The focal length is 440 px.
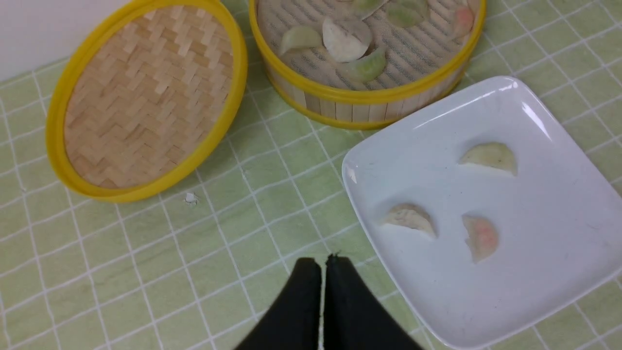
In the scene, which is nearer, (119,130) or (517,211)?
(517,211)

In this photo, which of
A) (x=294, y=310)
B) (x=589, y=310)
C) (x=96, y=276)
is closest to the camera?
(x=294, y=310)

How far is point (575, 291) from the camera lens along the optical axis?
0.413 m

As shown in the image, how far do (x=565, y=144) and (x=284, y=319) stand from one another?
46.8cm

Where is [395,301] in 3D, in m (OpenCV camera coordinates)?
(0.081, 0.119, 0.433)

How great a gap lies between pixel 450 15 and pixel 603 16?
0.638 ft

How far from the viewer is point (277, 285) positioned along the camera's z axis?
1.467ft

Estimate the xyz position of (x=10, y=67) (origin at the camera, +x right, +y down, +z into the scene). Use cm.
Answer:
(-38.0, -14.2, 55.2)

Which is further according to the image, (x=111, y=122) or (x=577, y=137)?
(x=111, y=122)

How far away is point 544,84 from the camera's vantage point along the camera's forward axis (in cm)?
50.4

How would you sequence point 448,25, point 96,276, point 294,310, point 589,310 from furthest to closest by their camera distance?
point 448,25 → point 96,276 → point 589,310 → point 294,310

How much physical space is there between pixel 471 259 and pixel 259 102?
29.3 centimetres

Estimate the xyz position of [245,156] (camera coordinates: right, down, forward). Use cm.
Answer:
(-7.7, -2.8, 49.9)

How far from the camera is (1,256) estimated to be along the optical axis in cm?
48.0

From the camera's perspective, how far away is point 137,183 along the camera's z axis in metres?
0.454

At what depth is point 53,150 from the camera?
0.504 meters

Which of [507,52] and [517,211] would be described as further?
[507,52]

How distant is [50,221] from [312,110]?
31.7 cm

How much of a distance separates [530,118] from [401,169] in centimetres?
15.2

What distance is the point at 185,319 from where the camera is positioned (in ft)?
1.451

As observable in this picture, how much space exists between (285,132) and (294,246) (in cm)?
13.5

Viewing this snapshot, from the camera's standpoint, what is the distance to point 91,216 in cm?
49.0

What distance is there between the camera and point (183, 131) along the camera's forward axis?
1.546 feet
